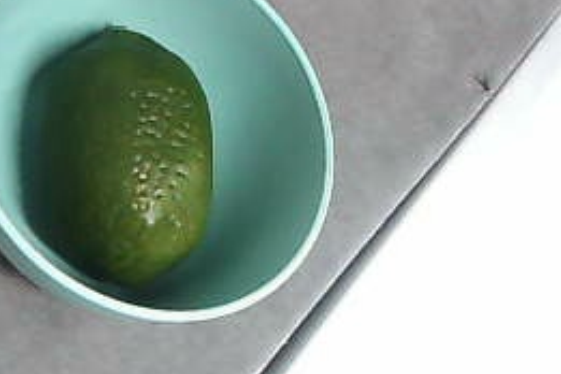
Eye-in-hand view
Laying a cloth over one half of the frame, right or left, which half leaves the avocado uncovered?
[1] left
[2] right
Answer:
[2]
Would the horizontal pixel coordinate of the centre be larger than that of the avocado?
[1] yes
[2] no
Answer:
[1]
